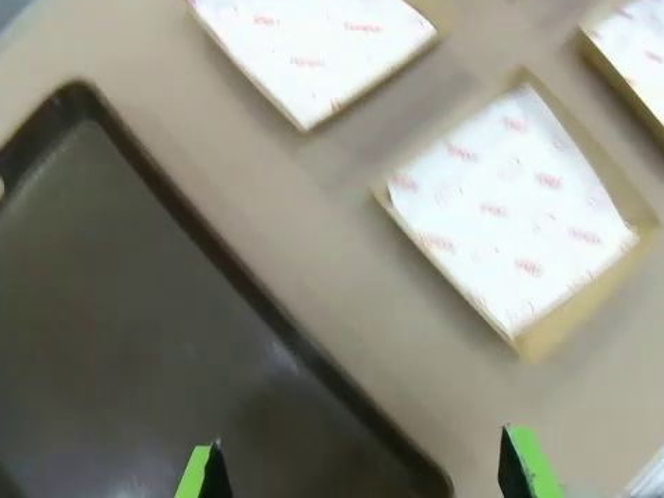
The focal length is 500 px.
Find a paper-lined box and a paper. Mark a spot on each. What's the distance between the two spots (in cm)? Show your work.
Paper-lined box: at (661, 46), depth: about 32.6 cm
Paper: at (504, 202), depth: about 31.9 cm
Difference in the image plane: about 19.8 cm
Depth difference = 32.6 - 31.9 = 0.7 cm
Total distance = sqrt(difference in the image plane^2 + depth difference^2) = sqrt(19.8^2 + 0.7^2) = 19.8 cm
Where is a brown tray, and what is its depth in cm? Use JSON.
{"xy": [112, 341], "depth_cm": 30.0}
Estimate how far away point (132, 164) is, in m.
0.30
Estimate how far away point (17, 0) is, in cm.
30.7
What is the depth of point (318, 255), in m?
0.31
